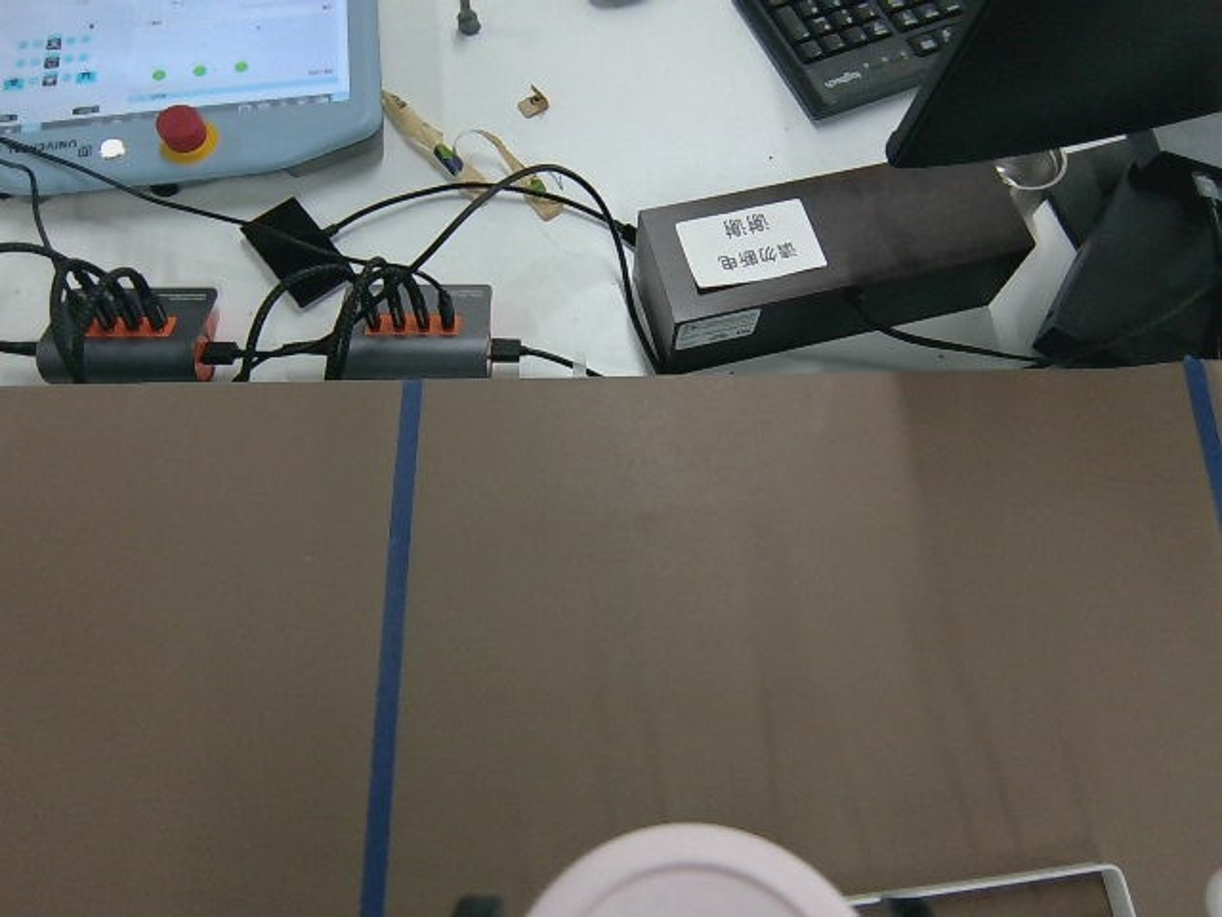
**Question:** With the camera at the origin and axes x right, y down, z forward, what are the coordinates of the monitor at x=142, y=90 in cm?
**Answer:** (-32.2, -24.9, 60.1)

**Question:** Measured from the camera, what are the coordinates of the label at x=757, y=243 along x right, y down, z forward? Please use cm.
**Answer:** (8.5, -12.5, 52.2)

